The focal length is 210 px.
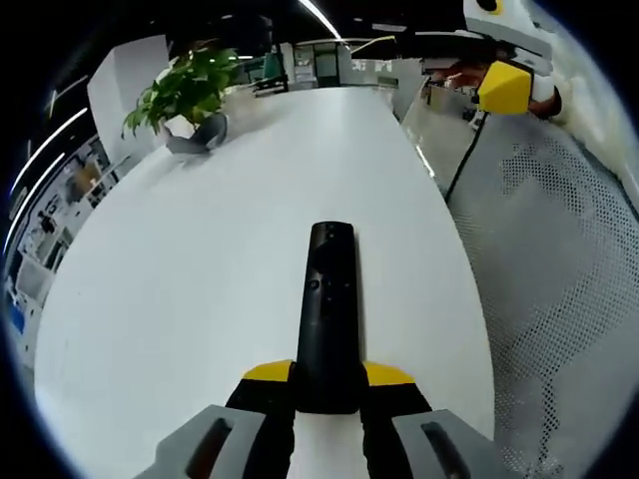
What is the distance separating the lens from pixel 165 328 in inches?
5.60

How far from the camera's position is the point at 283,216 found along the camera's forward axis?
0.22m

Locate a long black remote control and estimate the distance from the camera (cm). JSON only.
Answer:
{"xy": [327, 314], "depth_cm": 12.0}

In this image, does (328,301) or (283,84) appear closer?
(328,301)

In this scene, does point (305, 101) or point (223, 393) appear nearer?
point (223, 393)

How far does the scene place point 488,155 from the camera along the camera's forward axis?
0.16 metres

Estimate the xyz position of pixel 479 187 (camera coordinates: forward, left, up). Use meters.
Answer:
(0.178, -0.163, 0.074)

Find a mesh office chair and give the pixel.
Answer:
(559, 259)

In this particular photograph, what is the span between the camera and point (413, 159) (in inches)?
11.24

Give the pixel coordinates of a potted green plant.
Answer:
(185,88)

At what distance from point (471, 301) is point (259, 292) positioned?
17.3cm

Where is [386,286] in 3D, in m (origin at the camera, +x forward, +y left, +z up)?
(0.157, -0.044, -0.024)

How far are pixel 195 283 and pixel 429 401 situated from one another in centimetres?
21.7

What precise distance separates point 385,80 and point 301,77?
232.0 centimetres

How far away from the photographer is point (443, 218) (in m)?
0.20

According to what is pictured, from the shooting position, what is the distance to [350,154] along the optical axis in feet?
0.99

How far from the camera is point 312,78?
3931 mm

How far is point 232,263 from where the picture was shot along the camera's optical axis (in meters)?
0.18

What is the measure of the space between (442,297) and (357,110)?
584 mm

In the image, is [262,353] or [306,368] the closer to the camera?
[306,368]

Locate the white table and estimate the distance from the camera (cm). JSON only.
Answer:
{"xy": [190, 259], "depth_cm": 19.2}
